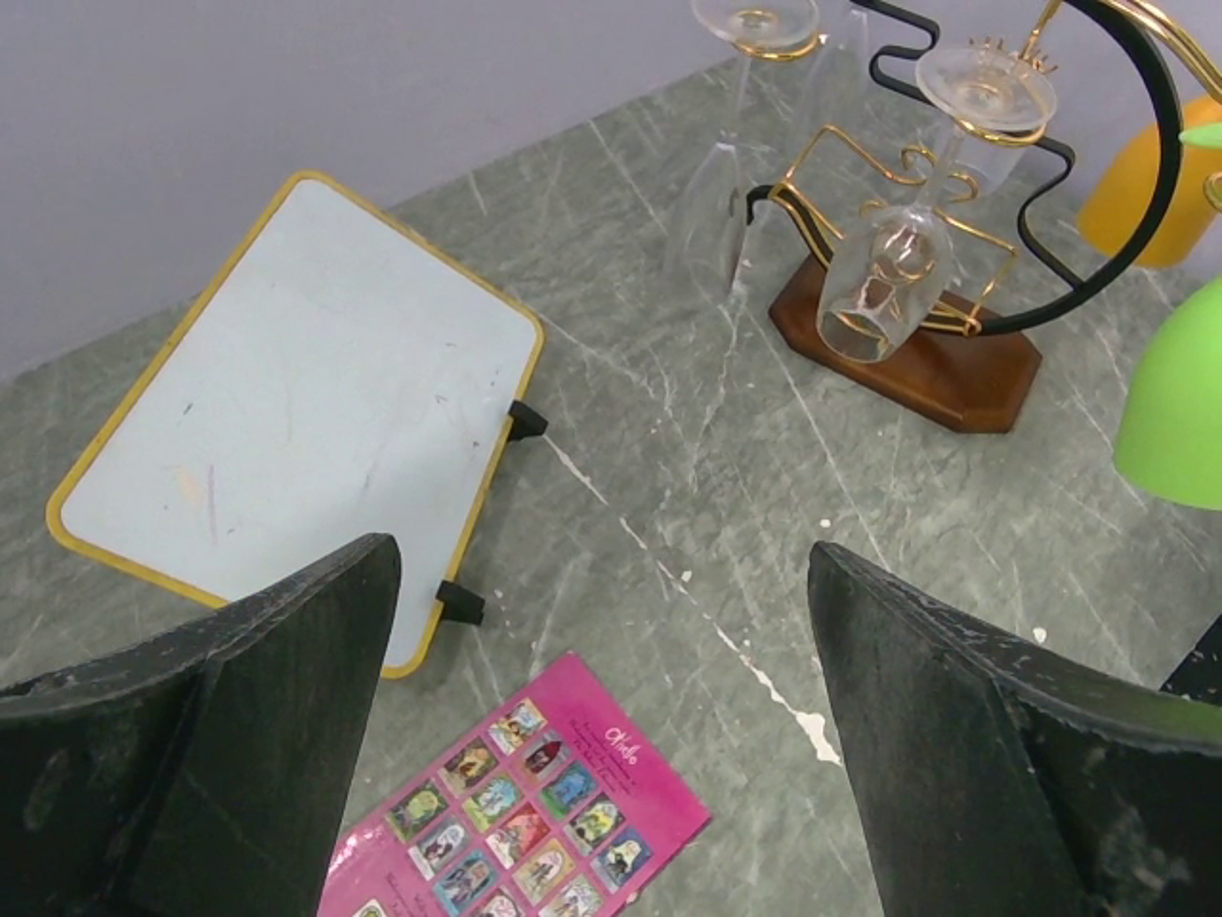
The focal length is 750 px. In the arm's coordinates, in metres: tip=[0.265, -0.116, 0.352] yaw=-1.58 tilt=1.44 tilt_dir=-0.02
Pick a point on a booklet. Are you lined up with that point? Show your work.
Booklet: at (548, 812)
Going straight down, the gripper lands at: (594, 810)
Offset right in the image ≈ -0.026 m
Offset up in the image ≈ -0.002 m
Image right, in the arm's axes = (cos(yaw), sin(yaw)) = (cos(-1.58), sin(-1.58)) = (-0.009, -1.000)
Image up, in the arm's axes = (-sin(yaw), cos(yaw)) = (1.000, -0.009)
Move = offset right × image right + offset up × image up = -0.026 × (-0.009, -1.000) + (-0.002) × (1.000, -0.009) = (-0.002, 0.026) m
Target = tip + move = (0.265, -0.116) + (-0.002, 0.026) = (0.263, -0.090) m
Length of the move = √((-0.002)² + 0.026²) = 0.026 m
Lined up (within 0.02 m)? 0.026 ≥ 0.02, so no
